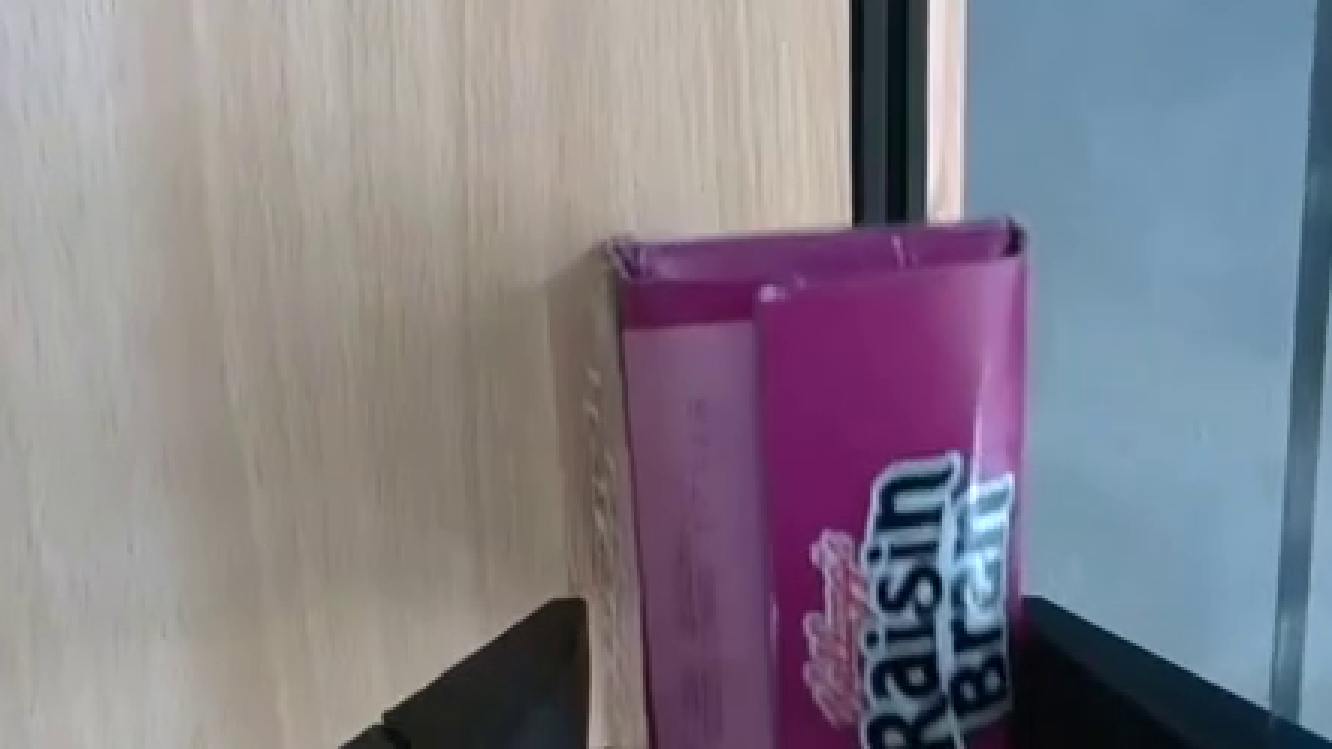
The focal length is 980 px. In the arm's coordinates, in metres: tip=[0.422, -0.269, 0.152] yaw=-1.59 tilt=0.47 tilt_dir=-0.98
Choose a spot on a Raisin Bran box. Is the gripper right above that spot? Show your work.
Raisin Bran box: at (829, 581)
Going straight down, the gripper lands at: (809, 639)
Offset right in the picture ≈ -0.010 m (measured in the arm's xy plane; from this camera angle, the point appears right of the landing spot)
Offset up in the picture ≈ 0.013 m
Picture right, in the arm's axes = (cos(yaw), sin(yaw)) = (cos(-1.59), sin(-1.59)) = (-0.019, -1.000)
Picture up, in the arm's axes = (-sin(yaw), cos(yaw)) = (1.000, -0.019)
Move = offset right · picture right + offset up · picture up = -0.010 · (-0.019, -1.000) + 0.013 · (1.000, -0.019) = (0.013, 0.010) m
Target = tip + move = (0.422, -0.269) + (0.013, 0.010) = (0.435, -0.259) m
Length of the move = √(0.013² + 0.010²) = 0.016 m
Lined up (within 0.02 m)? 0.016 < 0.02, so yes
